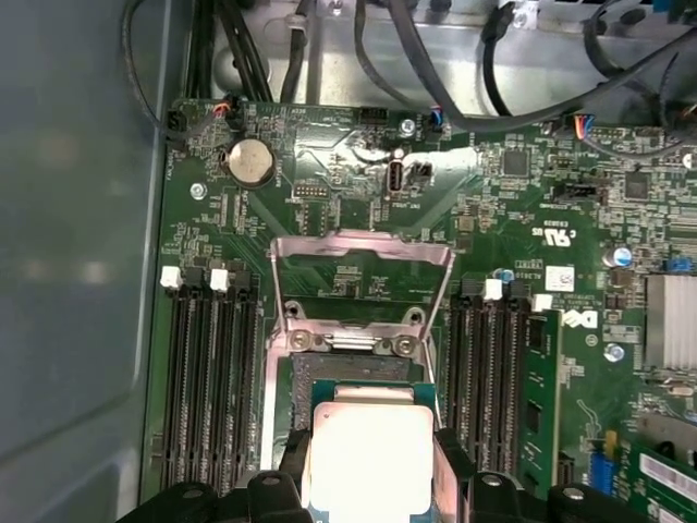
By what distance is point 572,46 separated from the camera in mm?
220

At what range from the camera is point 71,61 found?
0.431 feet

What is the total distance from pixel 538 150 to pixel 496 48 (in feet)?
0.199

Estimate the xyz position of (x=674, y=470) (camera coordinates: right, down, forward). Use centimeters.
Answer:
(11.7, 7.3, 15.2)

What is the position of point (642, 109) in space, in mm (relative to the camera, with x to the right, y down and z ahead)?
(149, -79, 216)

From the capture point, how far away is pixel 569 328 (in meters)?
0.198

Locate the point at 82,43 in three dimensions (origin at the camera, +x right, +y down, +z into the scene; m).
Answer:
(-0.084, -0.071, 0.136)

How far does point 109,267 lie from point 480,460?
6.84 inches

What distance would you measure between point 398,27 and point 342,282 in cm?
10.4

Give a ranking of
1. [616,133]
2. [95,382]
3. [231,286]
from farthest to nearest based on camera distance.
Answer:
[616,133], [231,286], [95,382]

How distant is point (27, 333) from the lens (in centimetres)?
11.9

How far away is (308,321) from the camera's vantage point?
192mm

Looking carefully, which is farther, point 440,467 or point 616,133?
point 616,133

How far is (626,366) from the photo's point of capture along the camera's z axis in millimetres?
197

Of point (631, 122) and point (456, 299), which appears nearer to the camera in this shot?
point (456, 299)

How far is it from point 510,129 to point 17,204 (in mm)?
189

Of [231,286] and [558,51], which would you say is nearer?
[231,286]

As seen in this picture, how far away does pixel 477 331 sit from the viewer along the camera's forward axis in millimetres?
193

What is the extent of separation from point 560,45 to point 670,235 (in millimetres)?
110

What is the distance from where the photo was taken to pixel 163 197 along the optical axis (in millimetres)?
198

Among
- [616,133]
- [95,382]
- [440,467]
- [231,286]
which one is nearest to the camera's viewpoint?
[440,467]

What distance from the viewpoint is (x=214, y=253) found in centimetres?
19.7

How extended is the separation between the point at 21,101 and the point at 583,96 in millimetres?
211
